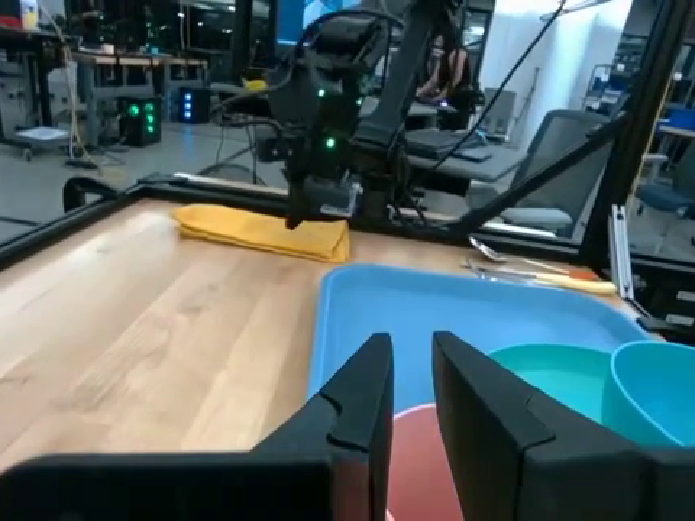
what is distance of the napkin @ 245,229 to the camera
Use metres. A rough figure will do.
approx. 0.65 metres

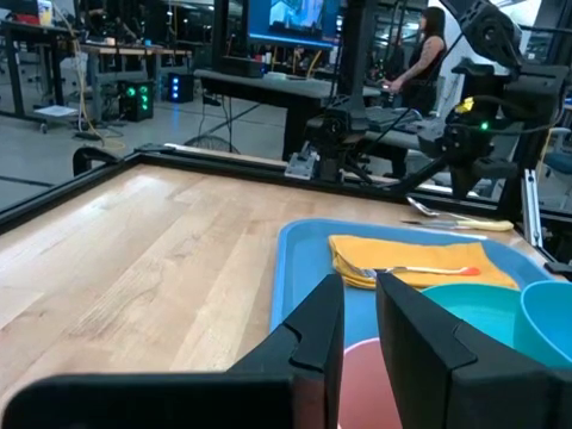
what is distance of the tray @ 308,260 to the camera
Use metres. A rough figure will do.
approx. 0.49 metres

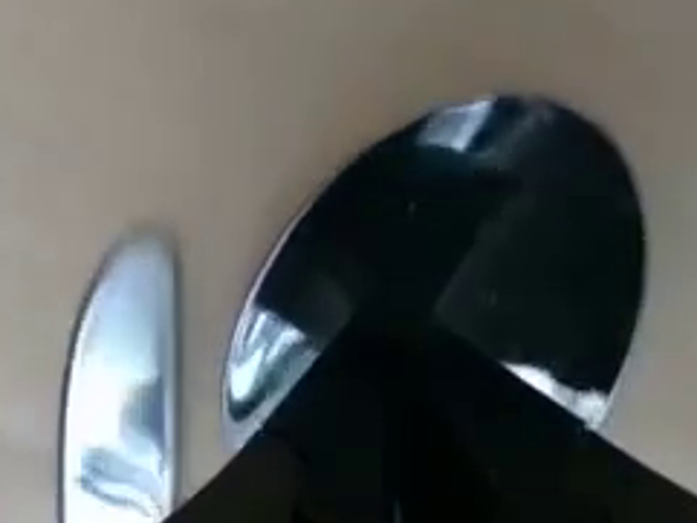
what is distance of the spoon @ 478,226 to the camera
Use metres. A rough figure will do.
approx. 0.09 metres

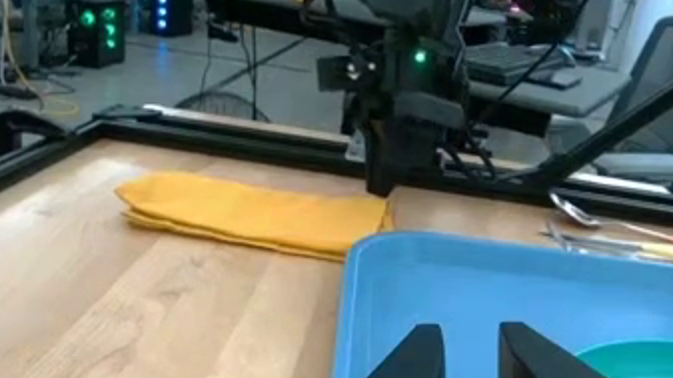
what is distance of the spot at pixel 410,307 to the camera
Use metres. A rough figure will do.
approx. 0.48 metres

